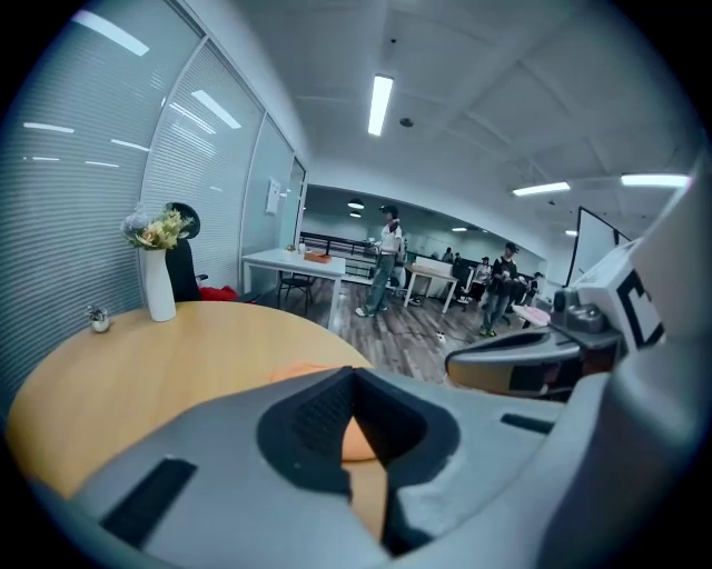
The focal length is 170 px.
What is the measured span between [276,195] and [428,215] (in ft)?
12.019

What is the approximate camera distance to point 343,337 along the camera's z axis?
6.111 feet

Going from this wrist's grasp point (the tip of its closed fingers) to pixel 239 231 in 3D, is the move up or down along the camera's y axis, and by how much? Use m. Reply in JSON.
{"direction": "up", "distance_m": 0.624}

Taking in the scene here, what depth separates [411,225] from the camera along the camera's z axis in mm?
4173

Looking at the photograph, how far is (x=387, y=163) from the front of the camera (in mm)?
3207

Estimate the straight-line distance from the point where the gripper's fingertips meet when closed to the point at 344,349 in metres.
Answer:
0.411

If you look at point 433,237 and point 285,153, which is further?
point 433,237

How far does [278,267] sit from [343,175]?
2.955 metres

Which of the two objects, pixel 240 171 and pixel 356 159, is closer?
pixel 240 171

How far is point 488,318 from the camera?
2.551m

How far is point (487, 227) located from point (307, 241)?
472.5 cm

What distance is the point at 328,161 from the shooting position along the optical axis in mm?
3197

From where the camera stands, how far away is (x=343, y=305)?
8.958ft

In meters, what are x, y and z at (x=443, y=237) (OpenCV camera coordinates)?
(2.471, -1.290, 4.190)

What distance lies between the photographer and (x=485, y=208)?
3424 mm

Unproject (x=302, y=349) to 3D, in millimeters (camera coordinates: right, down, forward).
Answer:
(-146, 188, 453)

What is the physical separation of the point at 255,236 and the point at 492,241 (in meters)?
5.876

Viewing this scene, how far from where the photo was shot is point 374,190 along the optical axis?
11.268ft

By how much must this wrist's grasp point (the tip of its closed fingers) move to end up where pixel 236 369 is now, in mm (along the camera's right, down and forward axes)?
(-280, 146, 211)

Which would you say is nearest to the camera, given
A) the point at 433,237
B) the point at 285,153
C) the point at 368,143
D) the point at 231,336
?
the point at 231,336

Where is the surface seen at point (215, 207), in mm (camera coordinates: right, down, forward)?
(-1179, -662, 1125)

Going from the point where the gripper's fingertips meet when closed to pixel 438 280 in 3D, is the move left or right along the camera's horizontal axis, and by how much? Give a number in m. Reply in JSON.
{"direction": "right", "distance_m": 2.054}

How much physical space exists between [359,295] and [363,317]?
94.7cm

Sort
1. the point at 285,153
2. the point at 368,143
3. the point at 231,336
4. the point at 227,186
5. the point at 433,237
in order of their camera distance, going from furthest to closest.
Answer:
the point at 433,237
the point at 368,143
the point at 285,153
the point at 227,186
the point at 231,336

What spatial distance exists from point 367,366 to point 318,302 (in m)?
2.288

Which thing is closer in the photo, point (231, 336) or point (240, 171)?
point (231, 336)

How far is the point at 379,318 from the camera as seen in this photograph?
2.508m
